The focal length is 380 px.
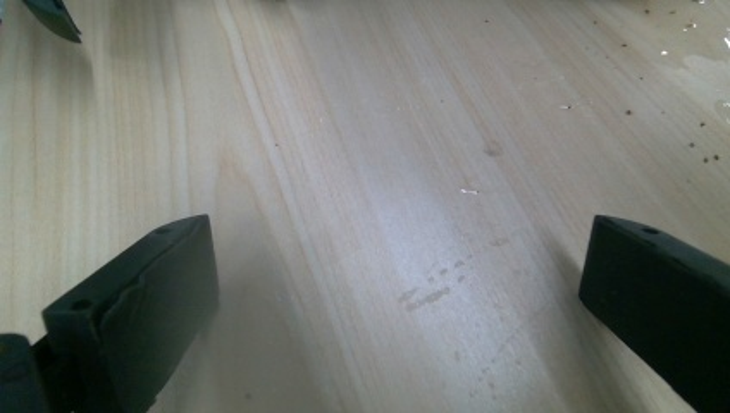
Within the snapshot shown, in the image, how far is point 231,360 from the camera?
89 mm

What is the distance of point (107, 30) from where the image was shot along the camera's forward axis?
143mm

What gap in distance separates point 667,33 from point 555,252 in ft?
0.353

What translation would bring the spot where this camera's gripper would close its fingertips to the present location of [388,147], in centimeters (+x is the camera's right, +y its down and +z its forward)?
(-0.1, -2.5, 0.5)

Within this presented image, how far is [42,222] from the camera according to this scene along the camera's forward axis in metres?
0.106

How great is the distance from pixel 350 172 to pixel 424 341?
2.04 inches

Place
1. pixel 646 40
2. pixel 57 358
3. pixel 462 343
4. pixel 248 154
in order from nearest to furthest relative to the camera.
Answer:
pixel 57 358 → pixel 462 343 → pixel 248 154 → pixel 646 40

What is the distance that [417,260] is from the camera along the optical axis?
100 millimetres

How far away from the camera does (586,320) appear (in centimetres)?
9.3

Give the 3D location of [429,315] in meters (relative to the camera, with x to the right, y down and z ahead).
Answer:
(0.016, 0.028, 0.094)

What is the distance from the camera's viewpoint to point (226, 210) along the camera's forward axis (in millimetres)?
107

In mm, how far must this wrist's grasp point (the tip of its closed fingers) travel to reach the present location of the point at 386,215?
8

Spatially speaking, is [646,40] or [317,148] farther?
[646,40]

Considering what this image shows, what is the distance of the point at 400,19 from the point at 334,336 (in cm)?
11.9

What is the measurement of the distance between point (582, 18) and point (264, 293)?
0.508ft

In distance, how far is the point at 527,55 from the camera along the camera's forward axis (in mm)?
136

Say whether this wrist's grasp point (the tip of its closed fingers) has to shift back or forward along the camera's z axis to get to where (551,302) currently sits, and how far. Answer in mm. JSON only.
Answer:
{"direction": "back", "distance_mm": 17}

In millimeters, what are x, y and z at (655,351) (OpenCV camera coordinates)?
(54, 27, 69)

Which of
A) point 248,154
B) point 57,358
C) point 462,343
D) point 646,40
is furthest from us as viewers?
point 646,40

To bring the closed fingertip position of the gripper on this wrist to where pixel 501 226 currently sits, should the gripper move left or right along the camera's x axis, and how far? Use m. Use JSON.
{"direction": "right", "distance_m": 0.030}

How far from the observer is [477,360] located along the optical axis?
89 millimetres

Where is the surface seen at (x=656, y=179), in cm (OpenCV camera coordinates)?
(8.8, -0.8, 11.1)

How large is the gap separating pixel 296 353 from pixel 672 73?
0.511ft

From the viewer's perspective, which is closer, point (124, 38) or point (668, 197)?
point (668, 197)

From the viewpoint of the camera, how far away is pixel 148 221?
0.347 feet

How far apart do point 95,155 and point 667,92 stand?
190mm
